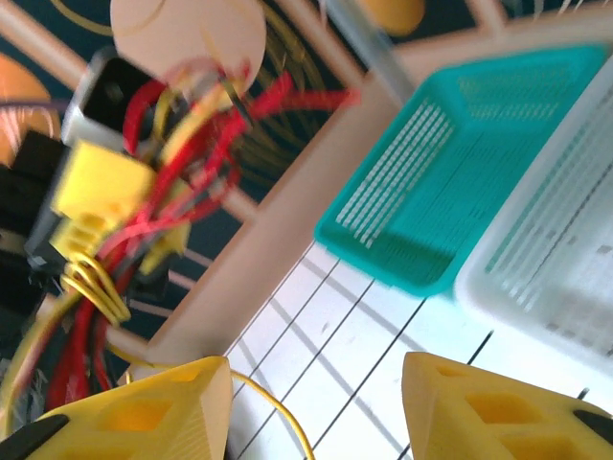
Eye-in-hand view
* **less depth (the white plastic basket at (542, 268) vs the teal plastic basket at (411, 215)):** white plastic basket
